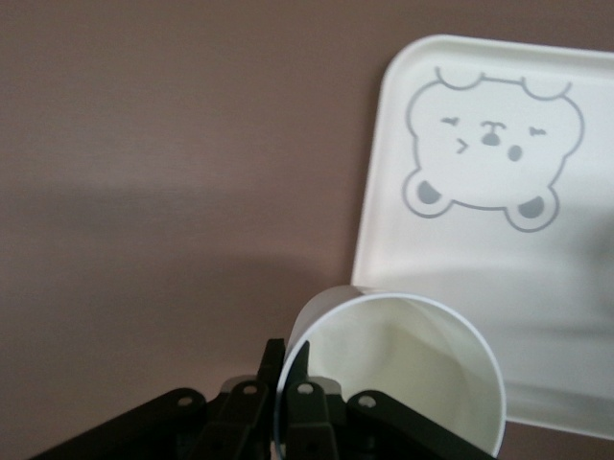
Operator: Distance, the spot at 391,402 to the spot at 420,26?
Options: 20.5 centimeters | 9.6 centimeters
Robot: 20.5 centimeters
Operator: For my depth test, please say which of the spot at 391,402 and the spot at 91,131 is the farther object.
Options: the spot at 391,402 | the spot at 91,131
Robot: the spot at 91,131
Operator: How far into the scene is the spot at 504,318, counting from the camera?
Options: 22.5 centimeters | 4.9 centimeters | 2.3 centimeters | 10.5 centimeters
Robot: 22.5 centimeters
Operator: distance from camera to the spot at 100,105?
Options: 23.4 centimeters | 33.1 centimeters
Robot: 23.4 centimeters
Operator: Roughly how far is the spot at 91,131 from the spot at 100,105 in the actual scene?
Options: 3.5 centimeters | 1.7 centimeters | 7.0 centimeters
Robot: 1.7 centimeters
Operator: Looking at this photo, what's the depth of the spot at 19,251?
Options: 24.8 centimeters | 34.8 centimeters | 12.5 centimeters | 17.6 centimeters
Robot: 24.8 centimeters
